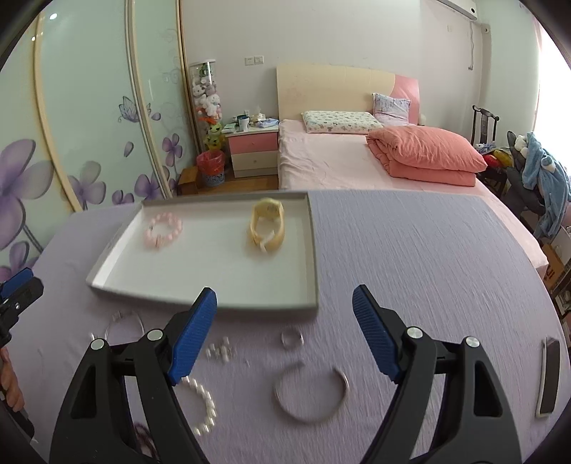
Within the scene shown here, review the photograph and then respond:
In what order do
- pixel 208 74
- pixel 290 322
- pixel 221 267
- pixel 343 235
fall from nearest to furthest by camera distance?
pixel 290 322 < pixel 221 267 < pixel 343 235 < pixel 208 74

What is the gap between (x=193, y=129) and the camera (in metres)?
1.942

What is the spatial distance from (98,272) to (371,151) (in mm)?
1525

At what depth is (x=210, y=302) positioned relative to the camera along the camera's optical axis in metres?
0.105

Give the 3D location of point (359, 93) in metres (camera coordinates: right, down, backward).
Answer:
(0.725, -1.341, -1.744)

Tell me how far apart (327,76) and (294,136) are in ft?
2.581

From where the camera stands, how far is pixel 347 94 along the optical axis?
175.3 centimetres

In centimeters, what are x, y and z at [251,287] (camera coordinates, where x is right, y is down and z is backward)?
(-3.9, 6.6, -25.6)

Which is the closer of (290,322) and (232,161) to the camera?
(290,322)

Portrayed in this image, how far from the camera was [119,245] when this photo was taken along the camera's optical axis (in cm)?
30.3

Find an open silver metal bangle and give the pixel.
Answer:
(311,393)

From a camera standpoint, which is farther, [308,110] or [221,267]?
[308,110]

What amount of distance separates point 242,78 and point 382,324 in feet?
7.404

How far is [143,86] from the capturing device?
1026 mm

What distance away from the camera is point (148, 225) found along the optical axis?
0.351 meters

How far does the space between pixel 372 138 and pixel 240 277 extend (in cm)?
146.1

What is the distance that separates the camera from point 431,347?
0.194ft

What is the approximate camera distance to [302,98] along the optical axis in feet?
5.901
